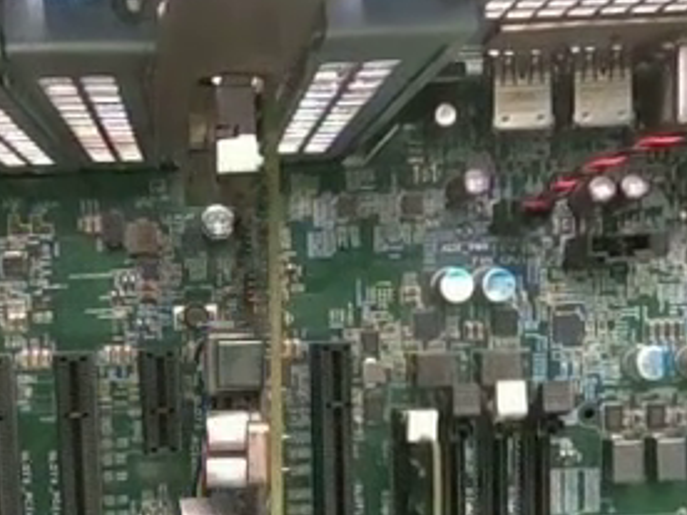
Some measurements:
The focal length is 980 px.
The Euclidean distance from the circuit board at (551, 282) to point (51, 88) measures 140 millimetres.
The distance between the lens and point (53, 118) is 171 millimetres.
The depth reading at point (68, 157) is 213 millimetres.
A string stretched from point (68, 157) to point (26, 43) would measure 87 millimetres.
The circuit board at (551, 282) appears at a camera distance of 249 millimetres.
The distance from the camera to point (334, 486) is 236 millimetres.
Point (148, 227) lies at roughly 234 millimetres from the camera.
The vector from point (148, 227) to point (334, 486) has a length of 77 millimetres.
